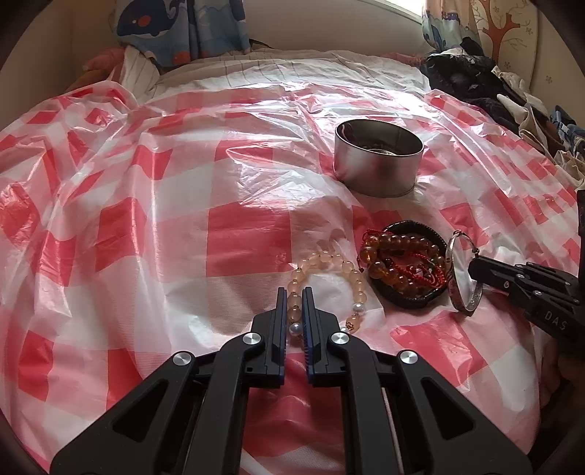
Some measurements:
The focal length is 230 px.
more distant: pixel (364, 414) or pixel (190, 87):
pixel (190, 87)
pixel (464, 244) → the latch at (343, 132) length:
latch not visible
line length pixel (282, 195) to pixel (222, 174):
0.06 metres
